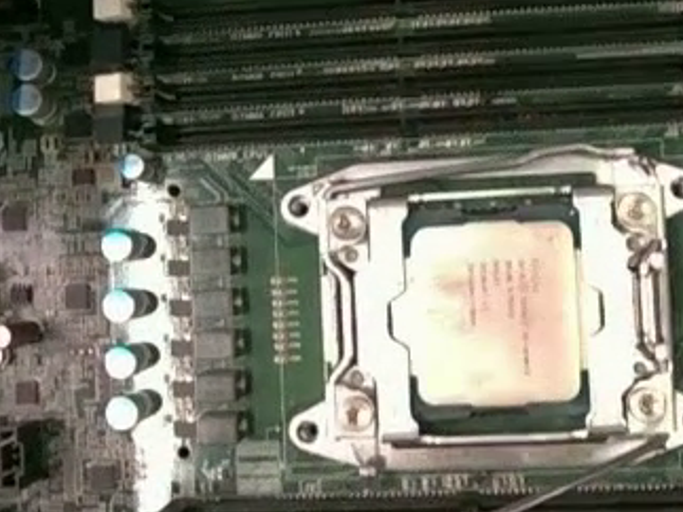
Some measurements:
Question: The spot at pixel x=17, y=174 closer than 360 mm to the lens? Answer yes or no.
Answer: yes

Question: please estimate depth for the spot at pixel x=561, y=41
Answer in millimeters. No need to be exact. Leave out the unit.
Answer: 202

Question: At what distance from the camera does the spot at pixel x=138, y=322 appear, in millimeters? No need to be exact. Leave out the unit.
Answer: 218

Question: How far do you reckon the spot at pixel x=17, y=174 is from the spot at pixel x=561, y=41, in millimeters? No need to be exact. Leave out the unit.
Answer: 143

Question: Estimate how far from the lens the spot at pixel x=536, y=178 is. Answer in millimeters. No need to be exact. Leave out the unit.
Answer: 202

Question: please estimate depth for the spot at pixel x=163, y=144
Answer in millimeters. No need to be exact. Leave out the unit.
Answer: 213

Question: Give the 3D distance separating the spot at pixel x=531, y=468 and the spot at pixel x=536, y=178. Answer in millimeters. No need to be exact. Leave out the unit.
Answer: 71

